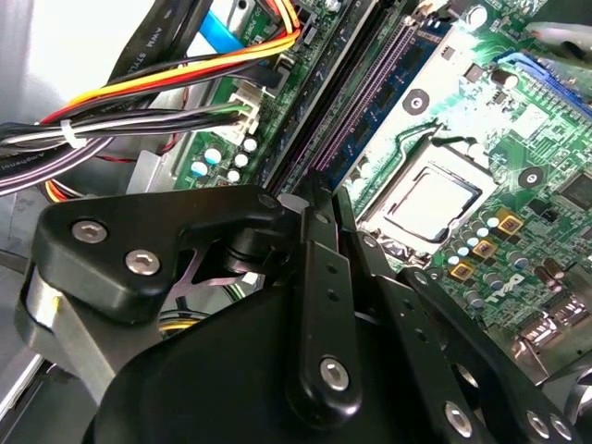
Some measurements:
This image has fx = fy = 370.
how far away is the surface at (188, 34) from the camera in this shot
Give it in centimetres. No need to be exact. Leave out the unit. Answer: 11
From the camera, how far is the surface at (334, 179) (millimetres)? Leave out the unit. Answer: 168
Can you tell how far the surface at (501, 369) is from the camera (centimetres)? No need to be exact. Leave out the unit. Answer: 9
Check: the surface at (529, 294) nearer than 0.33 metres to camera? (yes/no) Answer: Yes.
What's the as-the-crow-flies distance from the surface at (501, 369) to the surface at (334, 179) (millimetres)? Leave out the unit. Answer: 101
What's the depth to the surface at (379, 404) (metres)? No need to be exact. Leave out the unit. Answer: 0.07
